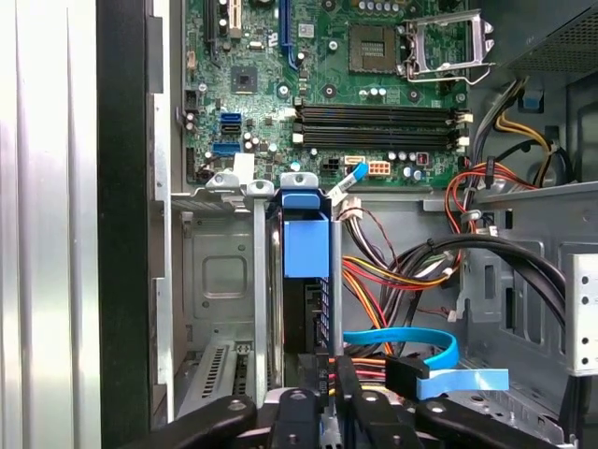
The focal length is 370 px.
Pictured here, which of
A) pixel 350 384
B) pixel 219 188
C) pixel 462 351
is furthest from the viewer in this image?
pixel 462 351

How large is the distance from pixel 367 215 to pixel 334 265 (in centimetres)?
15.6

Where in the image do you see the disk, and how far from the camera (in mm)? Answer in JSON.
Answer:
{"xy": [306, 246], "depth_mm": 169}

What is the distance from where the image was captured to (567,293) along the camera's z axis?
0.601ft

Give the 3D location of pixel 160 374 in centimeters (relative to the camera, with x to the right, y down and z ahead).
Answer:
(-5.7, 6.0, 15.2)

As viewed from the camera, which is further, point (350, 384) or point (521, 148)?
point (521, 148)

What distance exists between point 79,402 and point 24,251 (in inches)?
5.31

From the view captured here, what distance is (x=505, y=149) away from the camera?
341 millimetres

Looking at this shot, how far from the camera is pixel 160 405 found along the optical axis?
0.152m

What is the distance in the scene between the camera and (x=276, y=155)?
0.303 m

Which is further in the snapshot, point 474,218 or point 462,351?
point 462,351

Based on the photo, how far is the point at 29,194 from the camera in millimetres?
303

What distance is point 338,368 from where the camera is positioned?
0.454 feet

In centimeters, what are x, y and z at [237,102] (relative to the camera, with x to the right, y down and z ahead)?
(-5.0, -10.4, 30.2)

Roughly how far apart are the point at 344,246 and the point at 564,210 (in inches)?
6.33

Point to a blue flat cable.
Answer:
(448, 354)

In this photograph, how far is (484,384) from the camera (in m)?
0.133

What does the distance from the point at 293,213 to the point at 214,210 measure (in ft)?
0.480

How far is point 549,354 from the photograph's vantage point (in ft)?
0.777
